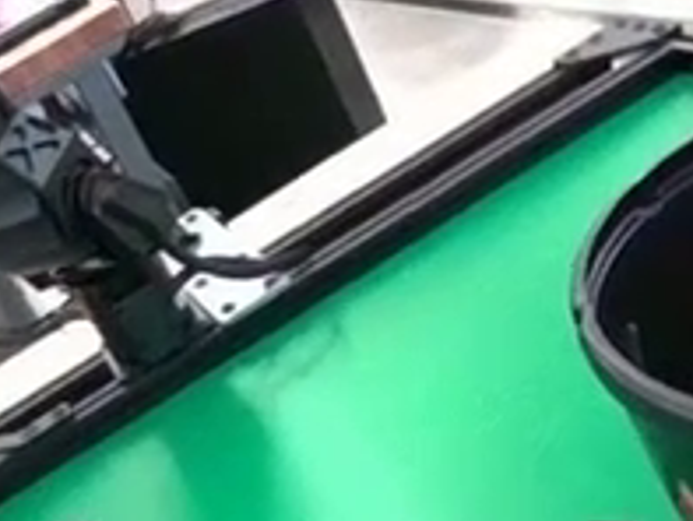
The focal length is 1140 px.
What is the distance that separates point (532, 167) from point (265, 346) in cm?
19.9

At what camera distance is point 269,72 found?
266.4cm

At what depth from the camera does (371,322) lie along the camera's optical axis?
0.64 metres

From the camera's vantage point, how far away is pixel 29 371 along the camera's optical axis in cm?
77.1

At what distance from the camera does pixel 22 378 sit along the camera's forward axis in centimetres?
77.1

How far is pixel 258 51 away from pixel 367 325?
2.09 metres

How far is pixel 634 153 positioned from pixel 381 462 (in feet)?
0.86

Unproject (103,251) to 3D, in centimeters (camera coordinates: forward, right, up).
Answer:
(63.1, -13.6, 0.4)

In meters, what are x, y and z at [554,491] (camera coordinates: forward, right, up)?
(0.462, 0.083, -0.094)

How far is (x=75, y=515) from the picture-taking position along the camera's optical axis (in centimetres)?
59.6

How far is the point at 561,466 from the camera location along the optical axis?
47.3 cm

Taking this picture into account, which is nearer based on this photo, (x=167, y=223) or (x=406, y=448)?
(x=406, y=448)

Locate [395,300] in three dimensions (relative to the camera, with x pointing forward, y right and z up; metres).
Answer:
(0.651, 0.026, -0.024)

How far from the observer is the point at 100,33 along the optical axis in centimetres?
194.5

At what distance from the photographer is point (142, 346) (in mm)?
666

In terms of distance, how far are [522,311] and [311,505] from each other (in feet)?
0.49

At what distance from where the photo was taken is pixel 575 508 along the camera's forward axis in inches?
17.64

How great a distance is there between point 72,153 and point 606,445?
32.0 centimetres

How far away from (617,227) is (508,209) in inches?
13.15
